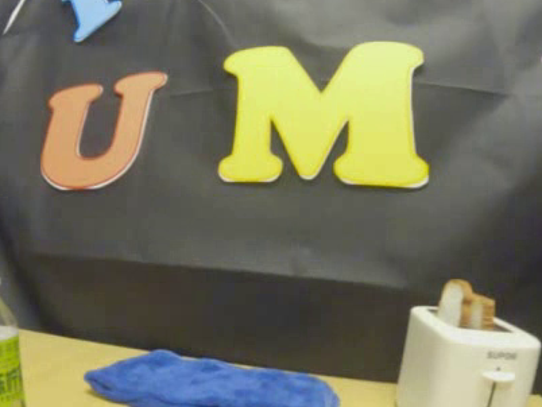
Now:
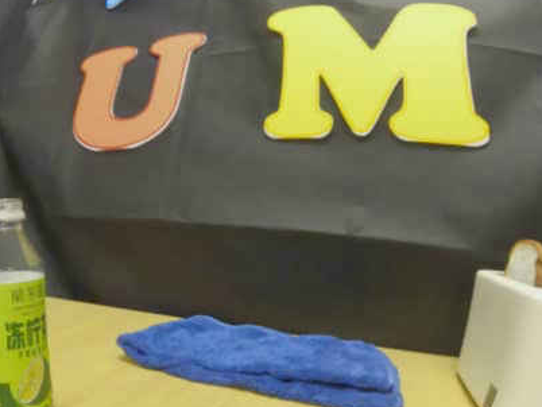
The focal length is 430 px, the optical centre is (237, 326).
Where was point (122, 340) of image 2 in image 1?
[88, 376]
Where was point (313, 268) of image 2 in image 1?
[262, 305]
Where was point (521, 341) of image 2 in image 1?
[441, 377]
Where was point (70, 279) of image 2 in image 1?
[40, 312]
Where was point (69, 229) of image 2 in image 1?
[37, 265]
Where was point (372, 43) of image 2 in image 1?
[321, 86]
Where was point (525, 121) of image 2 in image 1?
[465, 160]
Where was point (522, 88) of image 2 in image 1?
[465, 125]
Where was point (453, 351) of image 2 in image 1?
[393, 379]
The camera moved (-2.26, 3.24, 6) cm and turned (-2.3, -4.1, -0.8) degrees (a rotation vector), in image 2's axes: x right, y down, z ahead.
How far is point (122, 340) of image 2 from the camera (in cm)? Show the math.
Match in image 1: (88, 376)
Lens distortion: too large to triangulate
Depth ≈ 53.8 cm
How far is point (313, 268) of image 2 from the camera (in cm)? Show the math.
Match in image 1: (262, 305)
Lens distortion: too large to triangulate
Depth ≈ 64.2 cm
